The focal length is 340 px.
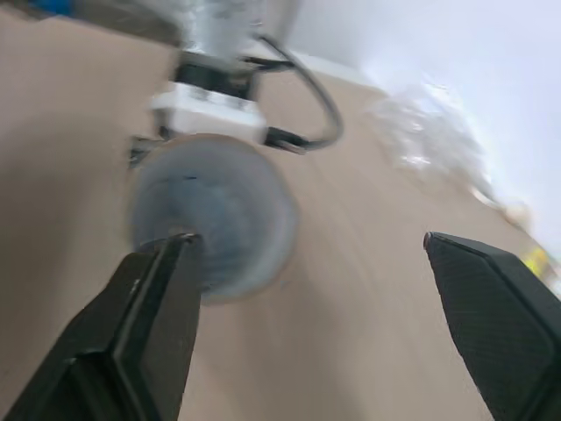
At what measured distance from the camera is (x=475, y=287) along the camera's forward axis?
77mm

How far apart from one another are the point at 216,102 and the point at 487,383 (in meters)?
0.186

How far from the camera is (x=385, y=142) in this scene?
0.578 m

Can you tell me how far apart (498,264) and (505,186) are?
636mm

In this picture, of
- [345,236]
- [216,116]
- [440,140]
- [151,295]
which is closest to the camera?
[151,295]

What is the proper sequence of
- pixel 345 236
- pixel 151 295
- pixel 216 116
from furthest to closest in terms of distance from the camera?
pixel 345 236 > pixel 216 116 > pixel 151 295

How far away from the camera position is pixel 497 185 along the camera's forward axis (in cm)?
61.1

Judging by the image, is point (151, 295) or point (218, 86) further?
point (218, 86)

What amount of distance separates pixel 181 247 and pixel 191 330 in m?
0.021

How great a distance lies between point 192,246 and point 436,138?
54.8 cm

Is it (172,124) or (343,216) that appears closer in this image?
(172,124)

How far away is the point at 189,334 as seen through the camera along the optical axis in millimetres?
82

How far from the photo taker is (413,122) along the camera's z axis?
0.573 meters

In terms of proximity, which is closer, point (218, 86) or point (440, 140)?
point (218, 86)

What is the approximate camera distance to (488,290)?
72mm

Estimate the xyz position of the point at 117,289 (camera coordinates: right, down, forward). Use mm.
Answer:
(-31, 15, 65)

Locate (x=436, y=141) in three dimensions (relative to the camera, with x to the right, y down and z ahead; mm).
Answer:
(247, -111, 544)

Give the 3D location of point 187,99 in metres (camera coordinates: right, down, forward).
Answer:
(-0.055, -0.064, 0.196)

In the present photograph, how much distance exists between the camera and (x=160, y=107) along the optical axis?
8.16 inches

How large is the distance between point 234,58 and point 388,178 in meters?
0.350

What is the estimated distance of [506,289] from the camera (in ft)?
0.219

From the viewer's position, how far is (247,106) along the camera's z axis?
0.209 m

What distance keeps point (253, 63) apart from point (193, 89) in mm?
56
